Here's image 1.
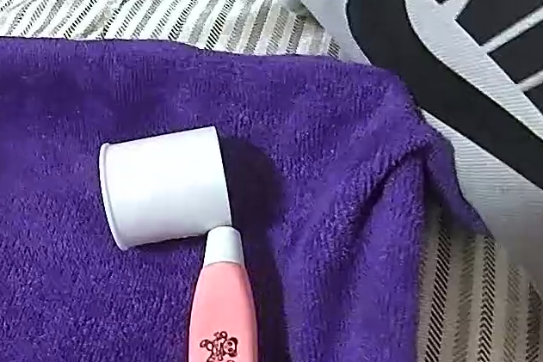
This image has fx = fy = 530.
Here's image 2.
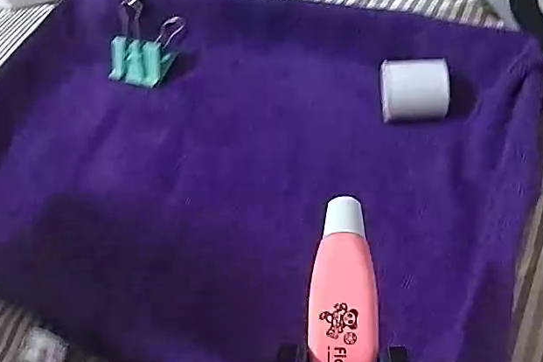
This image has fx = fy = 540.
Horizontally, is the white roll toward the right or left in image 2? Right
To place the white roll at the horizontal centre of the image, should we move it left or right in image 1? Right
